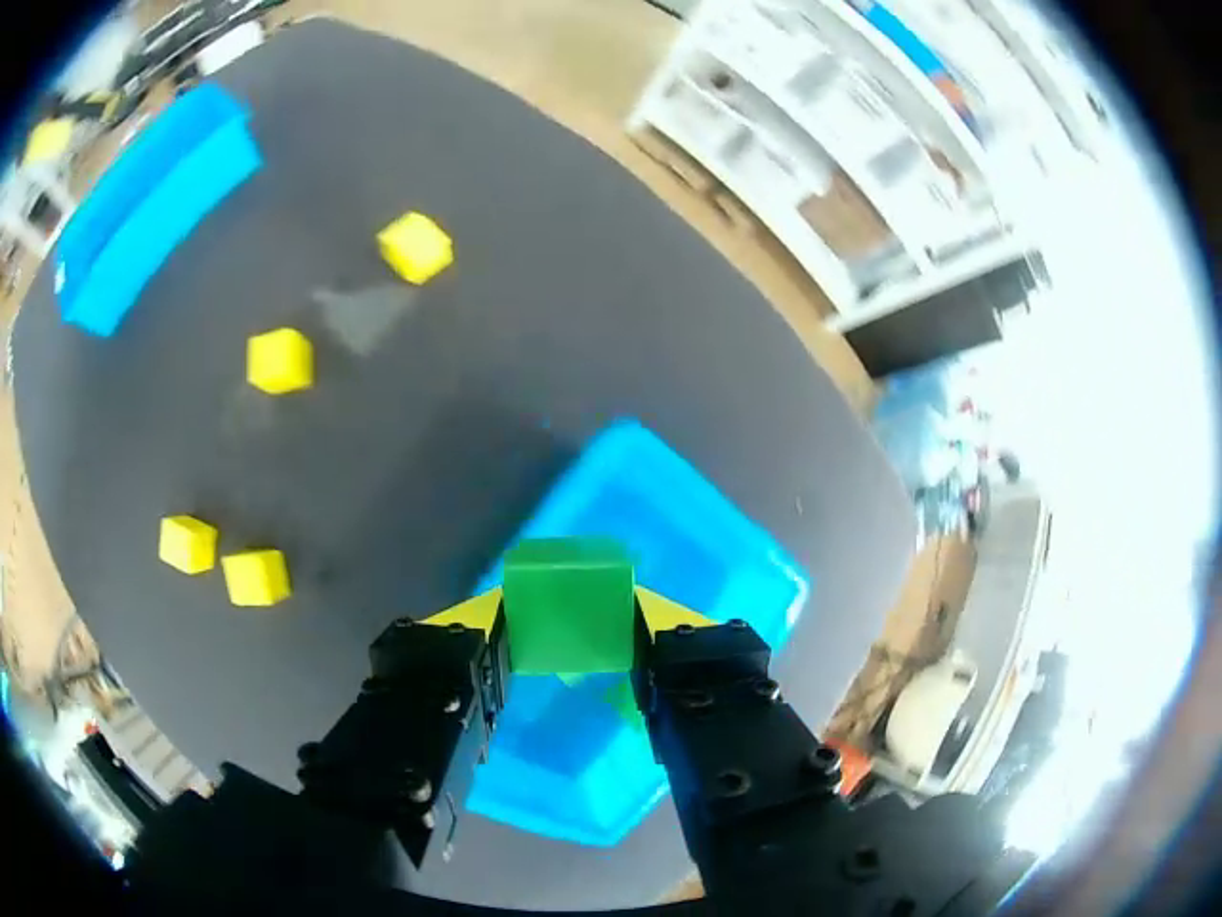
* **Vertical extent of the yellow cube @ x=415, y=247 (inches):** 1.2
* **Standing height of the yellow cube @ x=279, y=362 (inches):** 1.2
